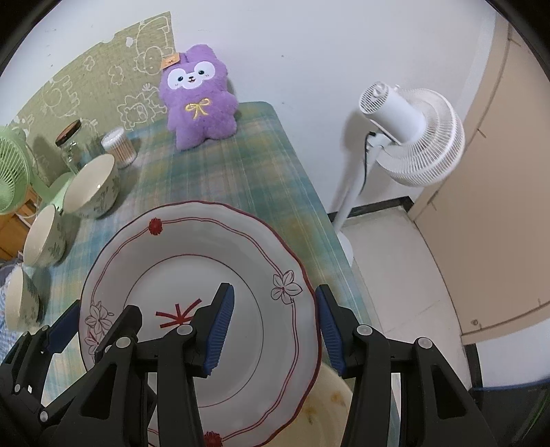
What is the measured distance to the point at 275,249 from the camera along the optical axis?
0.128m

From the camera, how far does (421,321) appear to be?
2.684 feet

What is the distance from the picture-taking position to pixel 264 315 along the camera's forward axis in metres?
0.128

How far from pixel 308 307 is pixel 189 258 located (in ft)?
0.309

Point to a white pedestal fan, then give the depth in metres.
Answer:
[409, 134], 0.383 metres

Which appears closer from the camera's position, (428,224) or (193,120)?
(193,120)

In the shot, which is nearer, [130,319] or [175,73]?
[130,319]

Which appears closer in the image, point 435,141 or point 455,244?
point 435,141

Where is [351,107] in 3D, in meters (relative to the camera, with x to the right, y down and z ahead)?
(0.230, -0.377, 0.514)

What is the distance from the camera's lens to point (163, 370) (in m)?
0.053

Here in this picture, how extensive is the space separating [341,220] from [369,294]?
427mm

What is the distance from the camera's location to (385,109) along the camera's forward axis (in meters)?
0.338

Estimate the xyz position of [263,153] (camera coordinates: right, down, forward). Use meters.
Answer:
(-0.017, -0.135, 0.332)

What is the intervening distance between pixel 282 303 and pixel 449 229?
115.1 cm

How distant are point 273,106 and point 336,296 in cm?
47.7

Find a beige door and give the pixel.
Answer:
(498, 206)

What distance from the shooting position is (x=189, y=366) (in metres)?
0.061

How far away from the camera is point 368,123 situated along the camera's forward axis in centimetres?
57.4

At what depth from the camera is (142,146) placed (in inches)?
14.73
